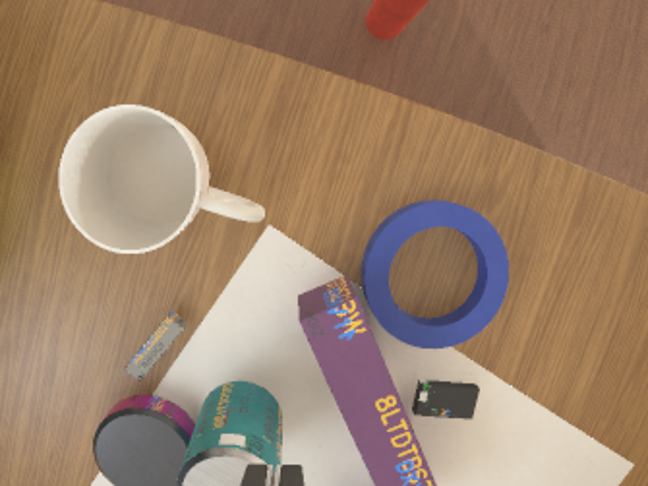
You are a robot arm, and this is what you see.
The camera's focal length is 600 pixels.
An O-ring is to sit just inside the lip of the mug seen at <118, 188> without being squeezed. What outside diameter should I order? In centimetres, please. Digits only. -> 8.8
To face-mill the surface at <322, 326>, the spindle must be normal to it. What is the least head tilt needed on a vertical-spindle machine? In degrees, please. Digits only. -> 1
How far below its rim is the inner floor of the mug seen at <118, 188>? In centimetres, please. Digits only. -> 8.6
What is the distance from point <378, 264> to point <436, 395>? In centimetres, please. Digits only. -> 12.3
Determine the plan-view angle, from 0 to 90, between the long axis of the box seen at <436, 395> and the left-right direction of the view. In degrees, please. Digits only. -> 9
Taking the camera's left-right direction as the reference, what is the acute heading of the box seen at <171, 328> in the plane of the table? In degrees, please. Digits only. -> 49
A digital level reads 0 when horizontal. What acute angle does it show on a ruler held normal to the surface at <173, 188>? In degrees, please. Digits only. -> 90
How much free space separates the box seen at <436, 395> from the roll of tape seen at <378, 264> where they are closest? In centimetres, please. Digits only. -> 3.4
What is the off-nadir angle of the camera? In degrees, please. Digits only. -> 9
